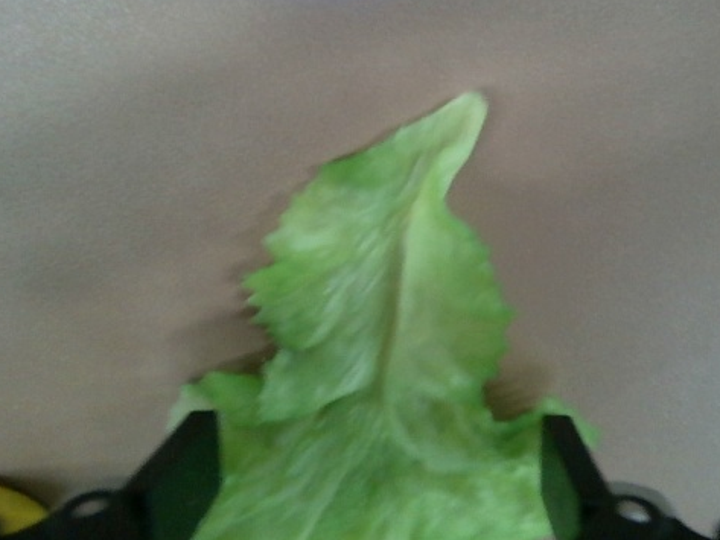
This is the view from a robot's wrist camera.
The off-center distance of the lettuce leaf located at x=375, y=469 from the gripper centerline is 2 mm to the left.
